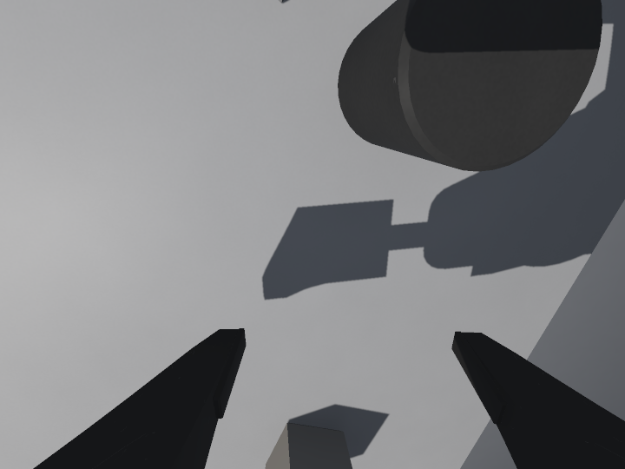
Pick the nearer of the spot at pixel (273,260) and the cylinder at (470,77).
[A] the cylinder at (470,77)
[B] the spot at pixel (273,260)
A

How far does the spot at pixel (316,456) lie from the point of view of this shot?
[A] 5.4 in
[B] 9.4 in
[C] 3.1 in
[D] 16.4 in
A

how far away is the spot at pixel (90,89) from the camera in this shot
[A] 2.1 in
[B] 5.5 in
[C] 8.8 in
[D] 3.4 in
D

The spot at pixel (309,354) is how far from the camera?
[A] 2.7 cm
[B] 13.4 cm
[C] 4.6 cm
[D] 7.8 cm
B

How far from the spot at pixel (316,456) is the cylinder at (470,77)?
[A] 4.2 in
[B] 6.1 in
B

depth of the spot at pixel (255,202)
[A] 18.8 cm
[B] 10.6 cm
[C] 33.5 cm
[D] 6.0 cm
B

